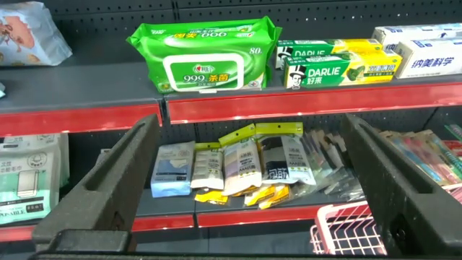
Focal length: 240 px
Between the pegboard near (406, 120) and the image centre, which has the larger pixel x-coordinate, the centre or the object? the object
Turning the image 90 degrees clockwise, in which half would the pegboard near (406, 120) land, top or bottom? bottom
